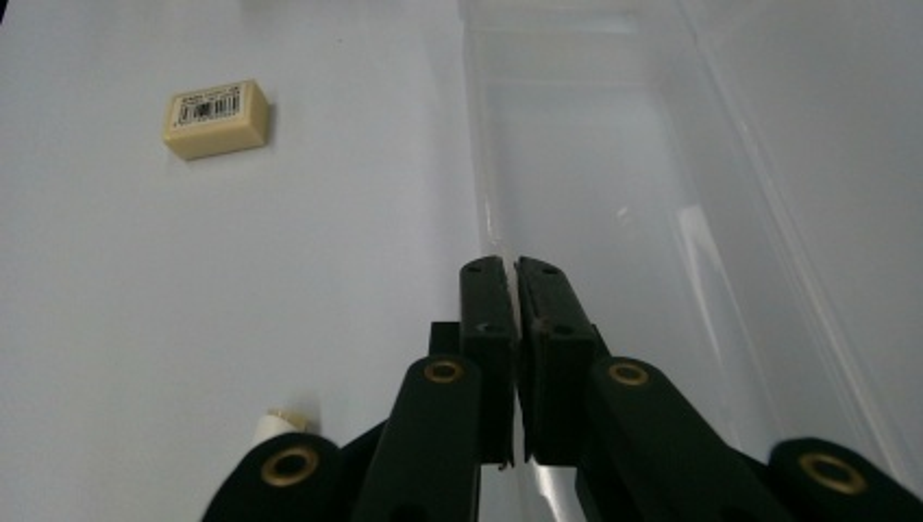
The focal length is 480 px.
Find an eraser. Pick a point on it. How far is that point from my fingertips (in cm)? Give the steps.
Where the fingertips would meet: at (498, 288), depth ≈ 11.2 cm
Eraser: at (216, 122), depth ≈ 16.5 cm
Forward = object depth - fingertip depth = 16.5 - 11.2 = 5.3 cm
Right of the fingertips ≈ -9.5 cm
Down from the fingertips ≈ -5.5 cm
Total distance = sqrt(forward^2 + right^2 + down^2) = sqrt(5.3^2 + (-9.5)^2 + (-5.5)^2) = 12.2 cm
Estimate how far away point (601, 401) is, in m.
0.064
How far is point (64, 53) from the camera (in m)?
0.218
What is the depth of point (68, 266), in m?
0.161
